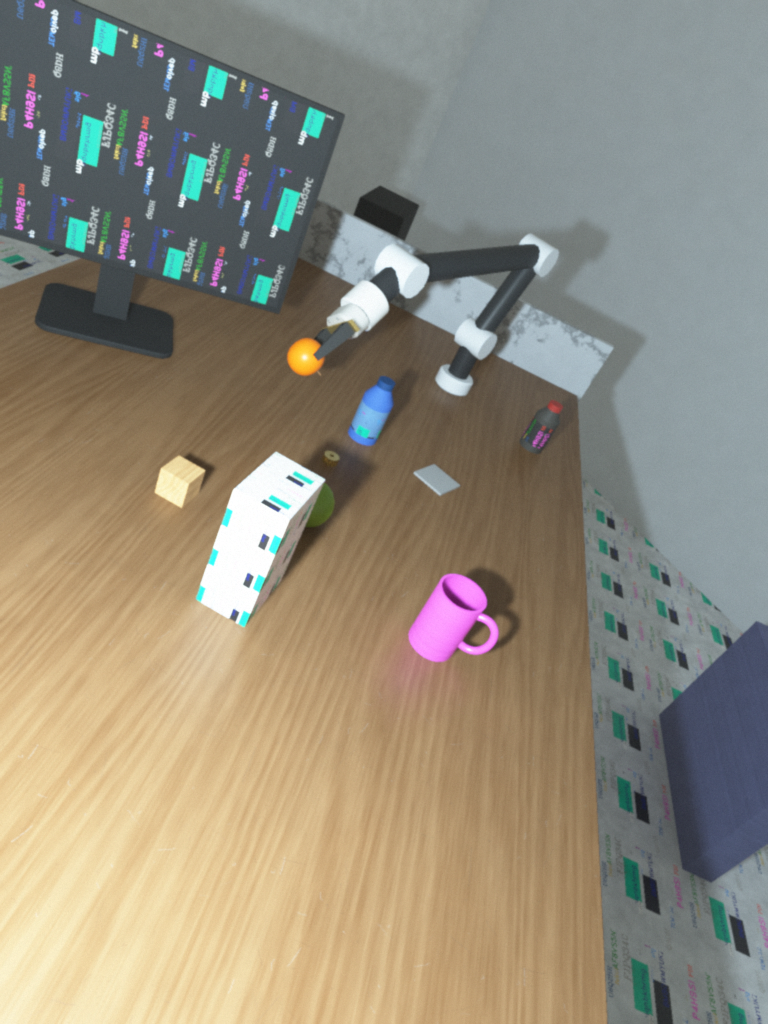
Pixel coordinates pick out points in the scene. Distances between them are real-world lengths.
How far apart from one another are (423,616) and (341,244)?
1.261 meters

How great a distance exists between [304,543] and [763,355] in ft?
8.895

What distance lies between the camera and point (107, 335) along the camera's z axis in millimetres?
1180

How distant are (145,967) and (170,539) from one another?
1.581 ft

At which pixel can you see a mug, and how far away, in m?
(450, 620), 0.867 m

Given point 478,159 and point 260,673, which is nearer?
point 260,673

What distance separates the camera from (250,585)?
2.599 feet

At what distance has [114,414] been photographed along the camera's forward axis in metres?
1.040

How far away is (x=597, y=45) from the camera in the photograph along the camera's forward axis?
11.313 ft

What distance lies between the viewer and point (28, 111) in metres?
1.002

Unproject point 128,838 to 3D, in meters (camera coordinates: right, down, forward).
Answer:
(-0.219, 0.280, 0.600)

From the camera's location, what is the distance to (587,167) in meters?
3.541

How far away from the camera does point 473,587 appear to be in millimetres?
907

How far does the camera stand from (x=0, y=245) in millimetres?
3139

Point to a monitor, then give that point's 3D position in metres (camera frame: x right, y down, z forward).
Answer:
(149, 169), at (-0.363, -0.531, 1.084)

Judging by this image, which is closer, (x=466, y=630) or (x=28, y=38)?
(x=466, y=630)

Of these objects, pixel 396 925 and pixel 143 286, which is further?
pixel 143 286

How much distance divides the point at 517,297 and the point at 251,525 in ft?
3.244

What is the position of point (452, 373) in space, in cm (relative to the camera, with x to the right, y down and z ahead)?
(15.4, -31.2, 157.3)
